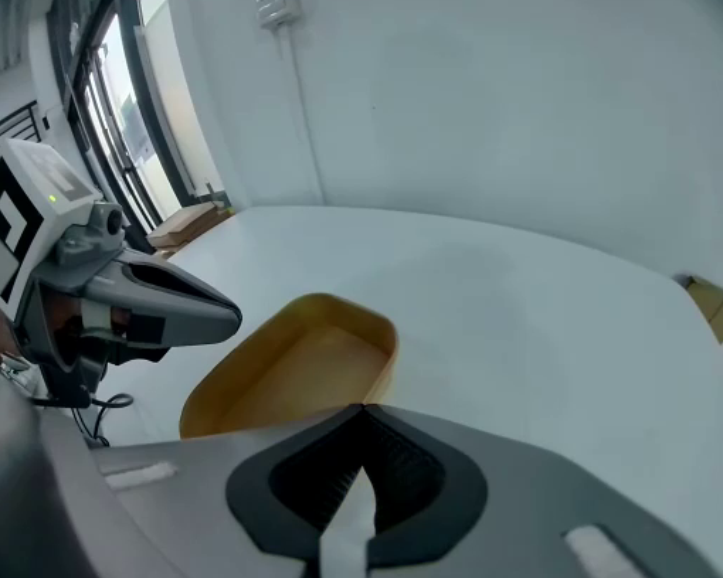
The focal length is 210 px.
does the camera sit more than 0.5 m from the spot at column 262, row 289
No
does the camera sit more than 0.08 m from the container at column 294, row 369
Yes
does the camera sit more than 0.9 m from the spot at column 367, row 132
No
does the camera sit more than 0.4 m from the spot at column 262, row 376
No
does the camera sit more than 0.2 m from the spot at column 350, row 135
Yes
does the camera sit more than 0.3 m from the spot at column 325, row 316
No
